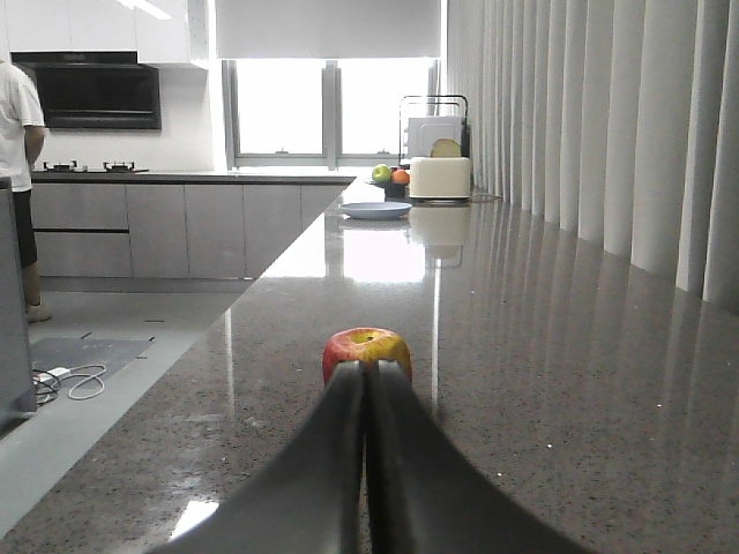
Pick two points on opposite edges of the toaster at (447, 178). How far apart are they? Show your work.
Actual size ≈ 22.8 cm
Opposite edges: (410, 178), (470, 178)
Apparent size = 470 - 410 = 60 px
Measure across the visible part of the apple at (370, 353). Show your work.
Actual size ≈ 6.8 cm
Opposite edges: (323, 356), (409, 352)
Apparent size = sqrt((409 - 323)^2 + (356 - 352)^2) = 86 px
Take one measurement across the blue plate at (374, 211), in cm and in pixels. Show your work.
Actual size ≈ 19.9 cm
Opposite edges: (343, 211), (409, 211)
Apparent size = 409 - 343 = 66 px
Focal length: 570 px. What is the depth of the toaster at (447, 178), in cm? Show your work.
Distance from the camera = focal length * actual size / apparent size = 570 * 22.8 / 60 = 216.6 cm
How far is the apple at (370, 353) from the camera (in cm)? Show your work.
Distance from the camera = focal length * actual size / apparent size = 570 * 6.8 / 86 = 45.1 cm
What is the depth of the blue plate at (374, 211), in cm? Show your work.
Distance from the camera = focal length * actual size / apparent size = 570 * 19.9 / 66 = 171.9 cm
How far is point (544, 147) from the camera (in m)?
1.74
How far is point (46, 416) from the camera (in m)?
2.33
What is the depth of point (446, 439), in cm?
9.3
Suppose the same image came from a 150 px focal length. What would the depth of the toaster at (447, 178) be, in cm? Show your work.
Distance from the camera = focal length * actual size / apparent size = 150 * 22.8 / 60 = 57.0 cm
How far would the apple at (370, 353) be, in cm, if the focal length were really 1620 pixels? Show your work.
Distance from the camera = focal length * actual size / apparent size = 1620 * 6.8 / 86 = 128.1 cm
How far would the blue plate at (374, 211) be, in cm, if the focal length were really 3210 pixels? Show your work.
Distance from the camera = focal length * actual size / apparent size = 3210 * 19.9 / 66 = 967.9 cm
